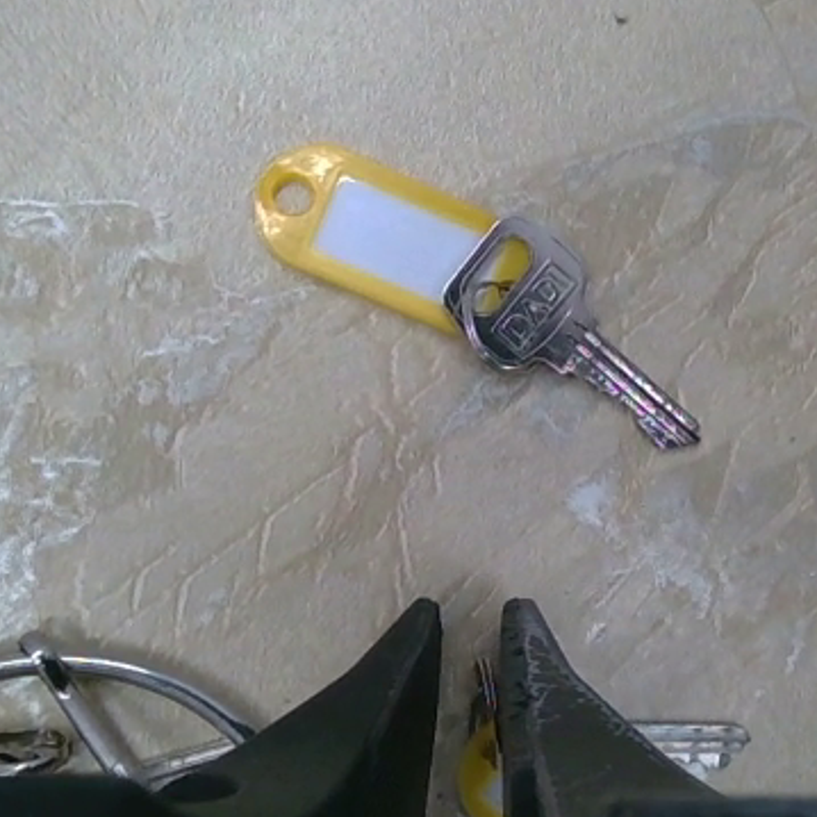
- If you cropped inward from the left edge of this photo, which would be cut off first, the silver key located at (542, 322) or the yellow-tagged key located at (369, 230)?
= the yellow-tagged key
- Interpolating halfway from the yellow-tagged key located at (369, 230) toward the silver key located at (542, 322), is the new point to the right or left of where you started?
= right
